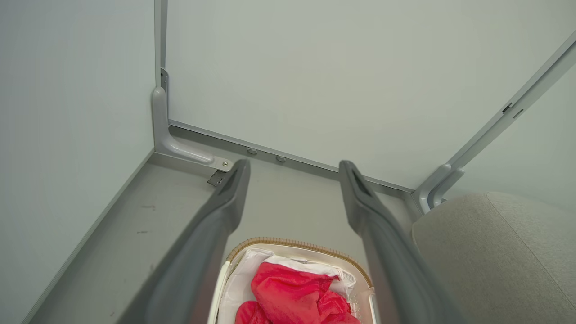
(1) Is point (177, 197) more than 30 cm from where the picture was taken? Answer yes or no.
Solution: Yes
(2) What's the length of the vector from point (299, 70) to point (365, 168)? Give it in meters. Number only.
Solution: 0.432
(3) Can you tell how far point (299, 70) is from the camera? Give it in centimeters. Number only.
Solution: 57.6
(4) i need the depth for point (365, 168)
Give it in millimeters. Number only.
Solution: 795
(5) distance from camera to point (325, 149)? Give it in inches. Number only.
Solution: 29.3
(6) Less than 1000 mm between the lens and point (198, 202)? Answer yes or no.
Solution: Yes
